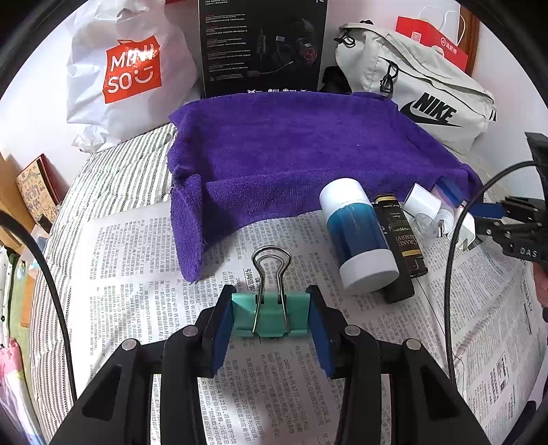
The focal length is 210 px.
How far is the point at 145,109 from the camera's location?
22.3 centimetres

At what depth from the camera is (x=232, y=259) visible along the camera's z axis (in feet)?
0.46

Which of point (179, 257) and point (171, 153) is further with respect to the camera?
point (171, 153)

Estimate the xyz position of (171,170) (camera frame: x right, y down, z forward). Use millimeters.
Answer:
(-72, -49, 136)

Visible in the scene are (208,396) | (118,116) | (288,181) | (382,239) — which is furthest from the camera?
(118,116)

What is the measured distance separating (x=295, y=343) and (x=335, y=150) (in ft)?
0.66

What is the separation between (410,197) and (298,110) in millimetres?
210

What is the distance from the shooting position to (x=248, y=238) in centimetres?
15.0

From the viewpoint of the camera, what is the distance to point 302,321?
0.11m

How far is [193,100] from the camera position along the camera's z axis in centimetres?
28.8

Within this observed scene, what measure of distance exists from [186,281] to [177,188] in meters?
0.06

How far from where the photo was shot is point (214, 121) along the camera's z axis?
24.0 cm

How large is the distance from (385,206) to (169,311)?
0.18m

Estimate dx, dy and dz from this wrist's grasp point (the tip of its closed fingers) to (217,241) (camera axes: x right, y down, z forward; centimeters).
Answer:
(-3.8, -3.2, 1.7)

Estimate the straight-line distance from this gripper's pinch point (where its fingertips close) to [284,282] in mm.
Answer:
11

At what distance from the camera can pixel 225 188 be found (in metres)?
0.13

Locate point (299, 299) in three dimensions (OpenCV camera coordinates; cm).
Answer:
(1.5, 3.1, 10.5)

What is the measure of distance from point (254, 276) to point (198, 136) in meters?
0.17

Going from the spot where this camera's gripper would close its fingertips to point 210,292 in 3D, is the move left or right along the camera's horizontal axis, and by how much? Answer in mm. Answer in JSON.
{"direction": "left", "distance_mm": 38}

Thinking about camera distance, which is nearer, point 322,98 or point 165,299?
point 165,299

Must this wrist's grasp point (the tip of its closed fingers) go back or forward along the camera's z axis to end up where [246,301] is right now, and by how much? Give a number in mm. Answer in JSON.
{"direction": "back", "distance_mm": 25}

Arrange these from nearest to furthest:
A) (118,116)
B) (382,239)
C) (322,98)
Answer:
(382,239), (118,116), (322,98)

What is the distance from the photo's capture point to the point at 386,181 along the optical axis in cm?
15.2

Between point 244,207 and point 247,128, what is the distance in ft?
0.51

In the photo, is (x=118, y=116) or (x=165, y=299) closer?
(x=165, y=299)

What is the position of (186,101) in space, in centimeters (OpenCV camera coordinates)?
(-14.0, -22.8, 27.6)

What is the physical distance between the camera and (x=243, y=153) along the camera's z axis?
206 mm
